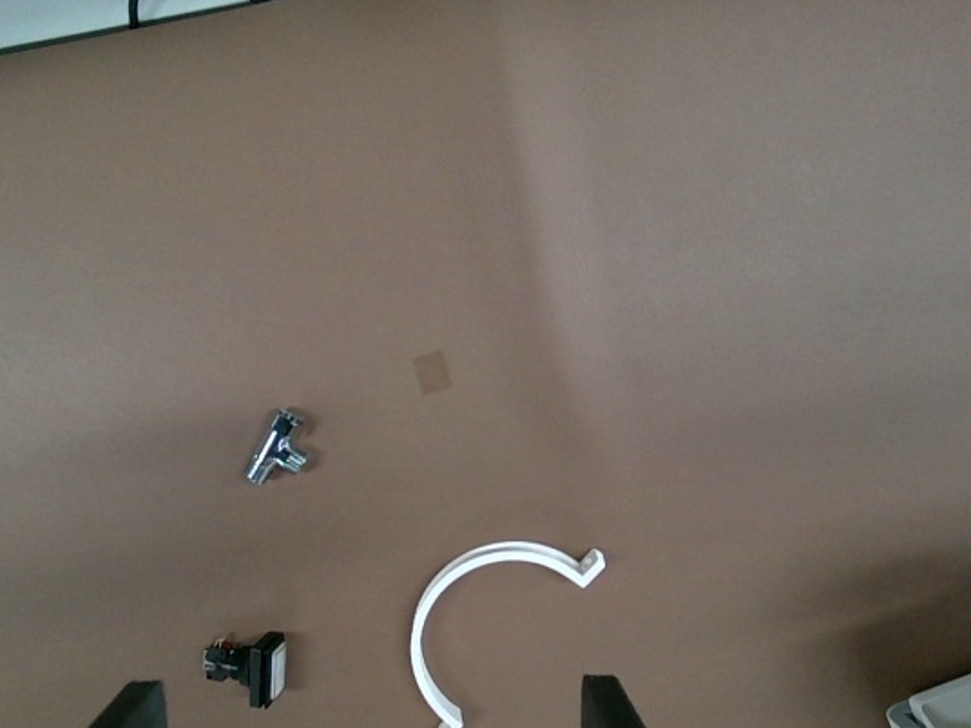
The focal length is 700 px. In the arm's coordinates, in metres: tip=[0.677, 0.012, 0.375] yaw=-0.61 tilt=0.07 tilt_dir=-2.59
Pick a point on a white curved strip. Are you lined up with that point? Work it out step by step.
White curved strip: pixel (584, 571)
Spot straight below the gripper: (424, 429)
Gap right in the picture: about 0.123 m
Gap up in the picture: about -0.111 m
Picture right, in the arm's axes = (cos(yaw), sin(yaw)) = (cos(-0.61), sin(-0.61)) = (0.820, -0.573)
Picture up, in the arm's axes = (-sin(yaw), cos(yaw)) = (0.573, 0.820)
Move = gap right * picture right + gap up * picture up = 0.123 * (0.820, -0.573) + (-0.111) * (0.573, 0.820) = (0.037, -0.161) m
Target = tip + move = (0.677, 0.012) + (0.037, -0.161) = (0.714, -0.149) m
Distance to move = sqrt(0.037^2 + (-0.161)^2) = 0.165 m
Lined up (within 0.02 m)? 0.165 >= 0.02, so no
